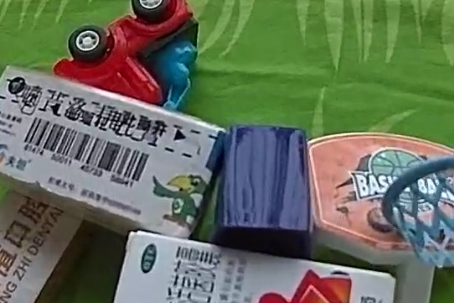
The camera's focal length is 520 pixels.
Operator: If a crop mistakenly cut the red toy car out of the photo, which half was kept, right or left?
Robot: right
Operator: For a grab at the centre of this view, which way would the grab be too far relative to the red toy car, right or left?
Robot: right
